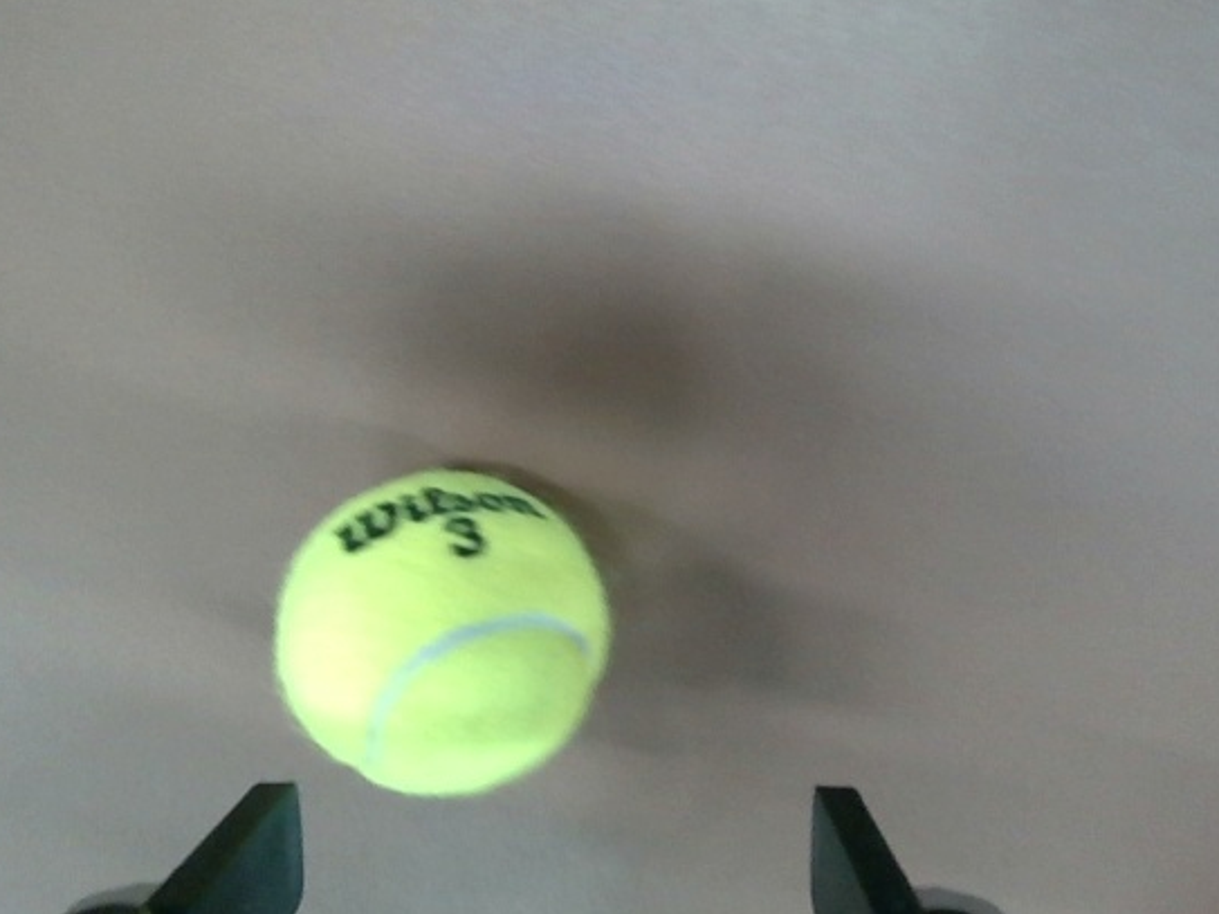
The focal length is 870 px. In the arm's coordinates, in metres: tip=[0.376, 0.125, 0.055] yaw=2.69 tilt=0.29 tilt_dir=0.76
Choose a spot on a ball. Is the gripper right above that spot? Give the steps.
Ball: at (443, 634)
Going straight down, the gripper lands at: (603, 633)
Gap right in the picture ≈ -0.018 m
Gap up in the picture ≈ 0.041 m
Picture right, in the arm's axes = (cos(yaw), sin(yaw)) = (cos(2.69), sin(2.69)) = (-0.900, 0.436)
Picture up, in the arm's axes = (-sin(yaw), cos(yaw)) = (-0.436, -0.900)
Move = gap right × picture right + gap up × picture up = -0.018 × (-0.900, 0.436) + 0.041 × (-0.436, -0.900) = (-0.002, -0.045) m
New position = tip + move = (0.376, 0.125) + (-0.002, -0.045) = (0.374, 0.080) m
Length of the move = √((-0.002)² + (-0.045)²) = 0.045 m
Lined up (within 0.02 m)? 0.045 ≥ 0.02, so no
